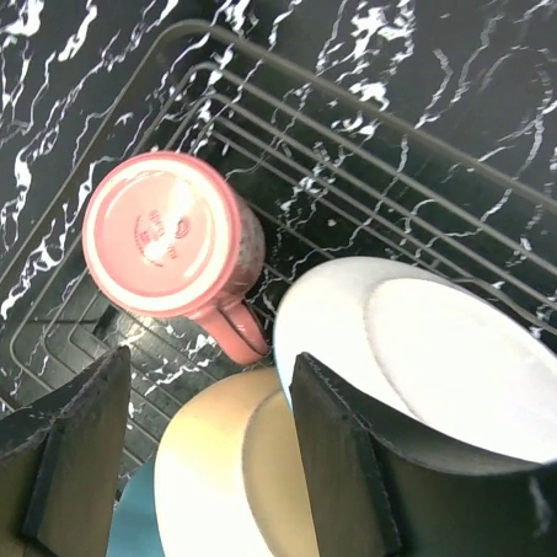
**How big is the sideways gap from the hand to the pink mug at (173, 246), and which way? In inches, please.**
0.7 inches left

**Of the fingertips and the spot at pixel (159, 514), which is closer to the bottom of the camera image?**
the spot at pixel (159, 514)

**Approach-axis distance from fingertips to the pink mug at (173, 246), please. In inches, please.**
3.8 inches

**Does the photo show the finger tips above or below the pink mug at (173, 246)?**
below

